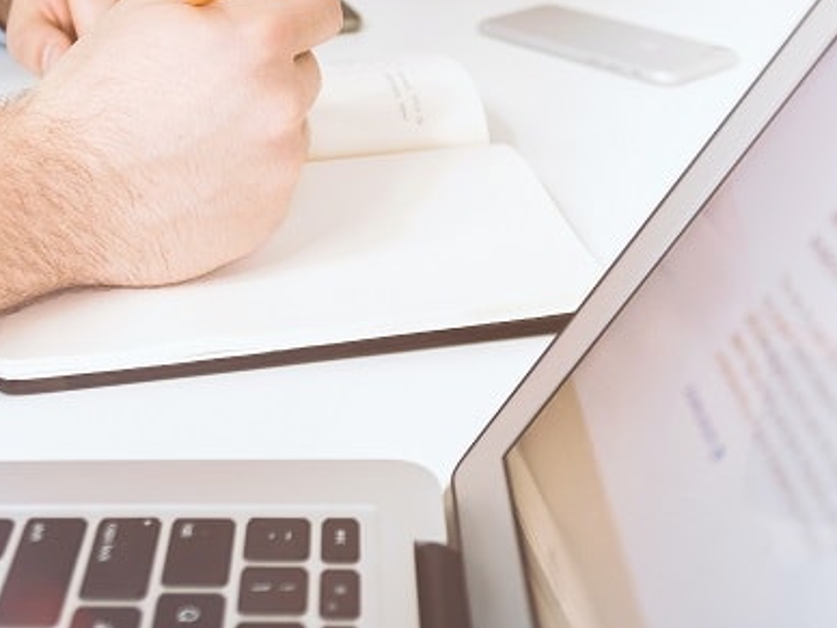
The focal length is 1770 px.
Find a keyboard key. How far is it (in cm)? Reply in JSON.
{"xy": [39, 572], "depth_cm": 47.4}
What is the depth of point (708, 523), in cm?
45.1
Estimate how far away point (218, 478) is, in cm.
52.0
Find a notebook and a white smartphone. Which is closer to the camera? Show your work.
Notebook: pixel (339, 253), depth: about 62.2 cm
White smartphone: pixel (611, 44), depth: about 84.2 cm
Depths: 62.2 < 84.2
Answer: notebook
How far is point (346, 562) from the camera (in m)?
0.485
